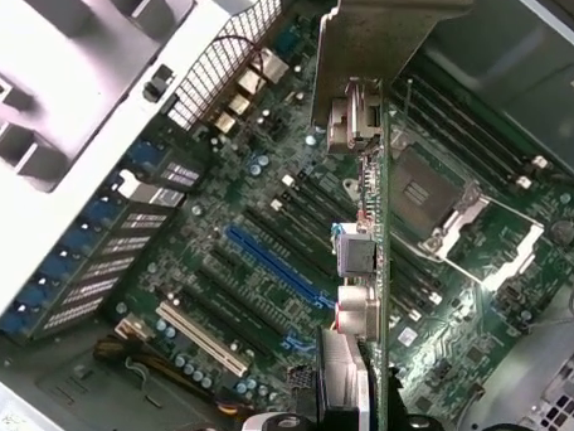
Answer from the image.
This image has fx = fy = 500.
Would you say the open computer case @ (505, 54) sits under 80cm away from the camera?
yes

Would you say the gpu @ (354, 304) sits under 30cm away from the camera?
yes

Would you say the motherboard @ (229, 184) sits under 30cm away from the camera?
no

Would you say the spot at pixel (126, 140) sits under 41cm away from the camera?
yes

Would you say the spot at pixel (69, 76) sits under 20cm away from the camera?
no

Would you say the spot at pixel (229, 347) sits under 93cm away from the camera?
yes

